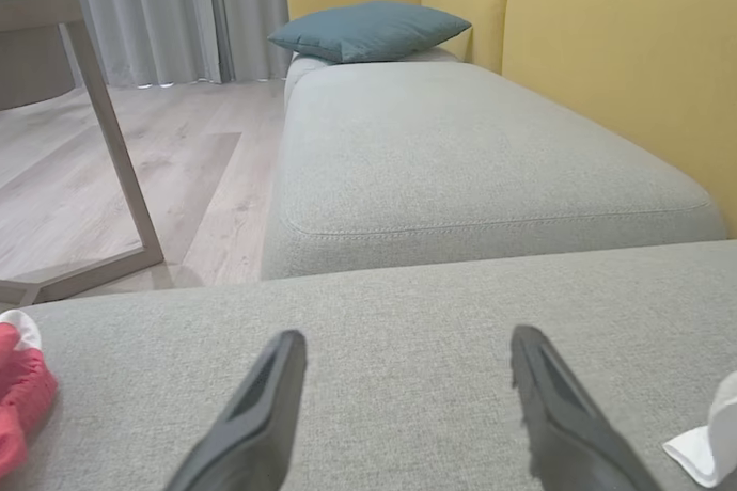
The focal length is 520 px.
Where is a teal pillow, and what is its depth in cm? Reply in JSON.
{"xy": [374, 32], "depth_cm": 152.9}
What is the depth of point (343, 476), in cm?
22.9
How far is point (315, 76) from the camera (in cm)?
135.0
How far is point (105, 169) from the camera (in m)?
1.88
